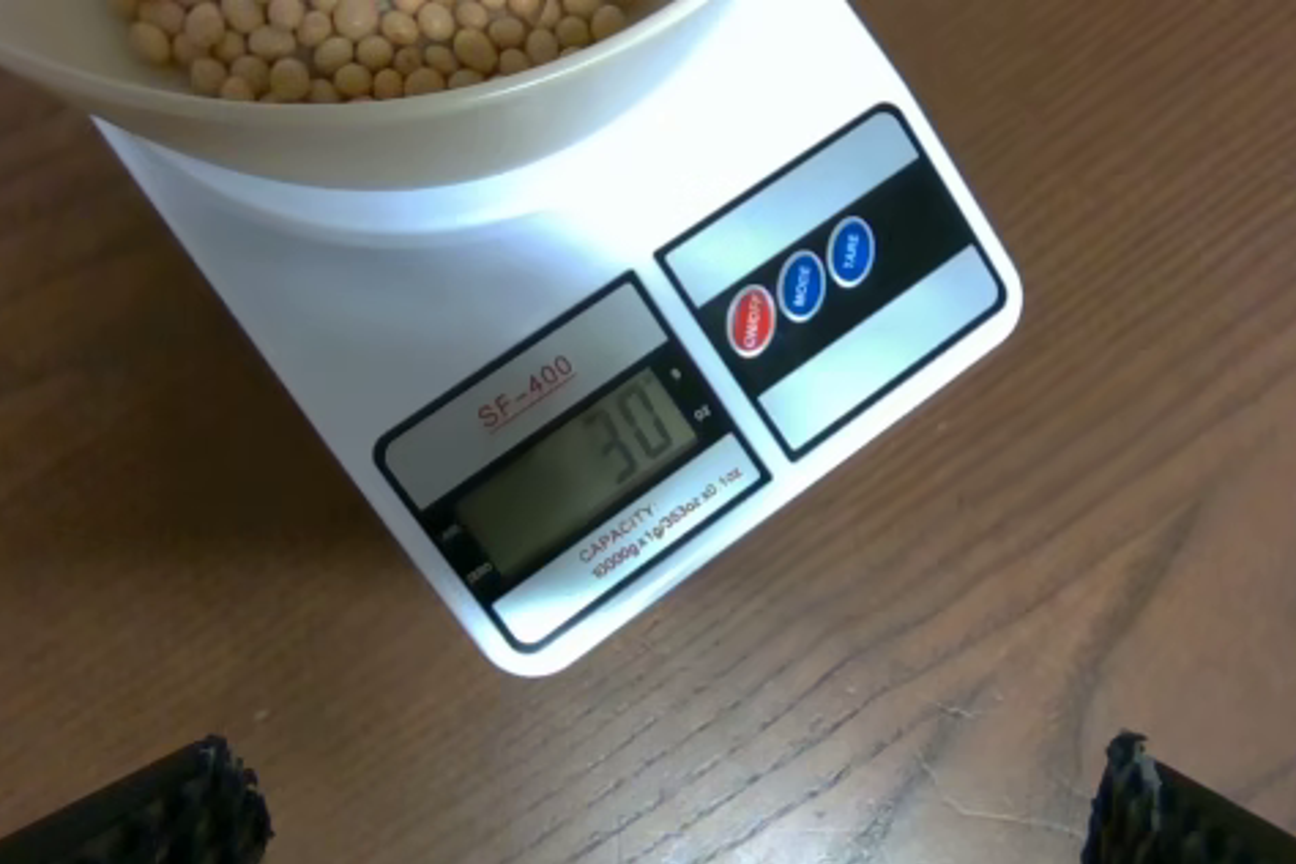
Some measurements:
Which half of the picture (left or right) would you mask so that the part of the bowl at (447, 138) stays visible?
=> Right.
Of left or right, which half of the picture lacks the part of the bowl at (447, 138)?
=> Right.
